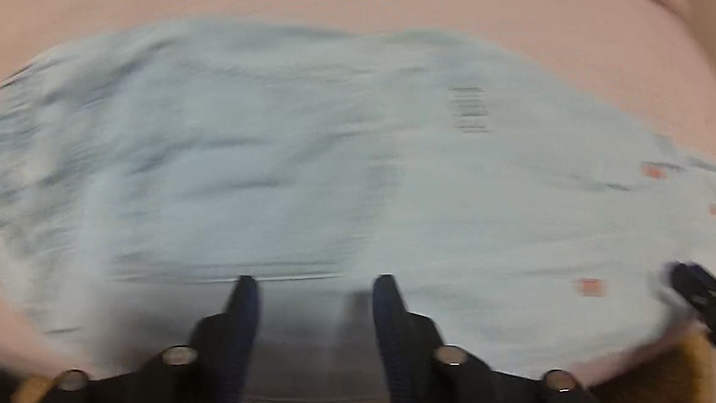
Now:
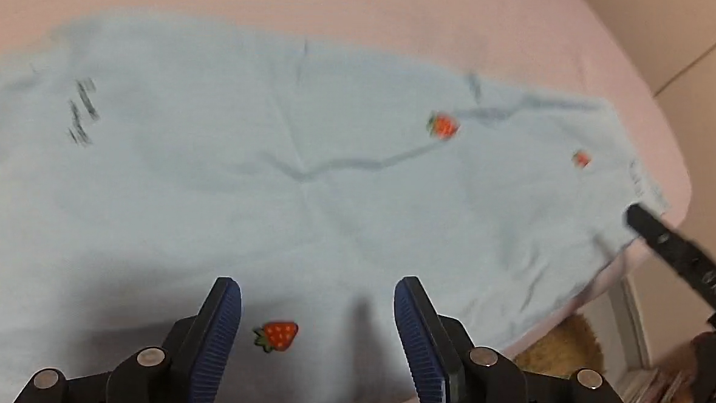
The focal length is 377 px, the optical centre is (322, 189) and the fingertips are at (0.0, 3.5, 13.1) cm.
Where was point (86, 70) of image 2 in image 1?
[467, 77]
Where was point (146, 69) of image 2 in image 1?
[505, 89]
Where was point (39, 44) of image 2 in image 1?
[406, 41]
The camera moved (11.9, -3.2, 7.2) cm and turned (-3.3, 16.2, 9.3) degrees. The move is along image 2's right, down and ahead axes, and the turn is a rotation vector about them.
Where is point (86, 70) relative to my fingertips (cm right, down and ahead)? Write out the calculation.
In image 1: (467, 77)
Lens distortion: too large to triangulate
Estimated depth: about 14.0 cm
Right of the camera: about -10.7 cm
Down from the camera: about -5.4 cm
From the fingertips = (right, down, depth) - fingertips = (-10.7, -5.4, 14.0) - (0.0, 3.5, 13.1) = (-10.7, -8.9, 0.9) cm
Between the fingers? no
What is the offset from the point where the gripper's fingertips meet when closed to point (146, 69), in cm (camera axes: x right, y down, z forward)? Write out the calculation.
In image 1: (505, 89)
Lens distortion: too large to triangulate
Estimated depth: about 15.3 cm
Right of the camera: about -8.1 cm
Down from the camera: about -5.5 cm
From the fingertips = (right, down, depth) - fingertips = (-8.1, -5.5, 15.3) - (0.0, 3.5, 13.1) = (-8.1, -9.0, 2.2) cm
Between the fingers? no
